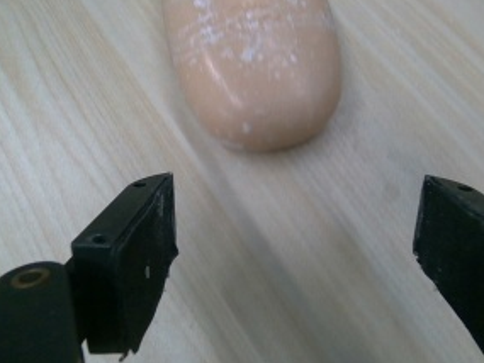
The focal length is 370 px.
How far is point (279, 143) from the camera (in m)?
0.119
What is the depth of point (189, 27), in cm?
11.7
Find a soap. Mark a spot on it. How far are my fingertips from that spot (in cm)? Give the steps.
Where the fingertips would meet: pixel (288, 197), depth ≈ 11.2 cm
Soap: pixel (253, 50), depth ≈ 11.3 cm
Ahead = object depth - fingertip depth = 11.3 - 11.2 = 0.1 cm
Right of the fingertips ≈ -1.0 cm
Down from the fingertips ≈ -4.5 cm
Distance = √(ahead² + right² + down²) = √(0.1² + (-1.0)² + (-4.5)²) = 4.6 cm
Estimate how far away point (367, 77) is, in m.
0.143
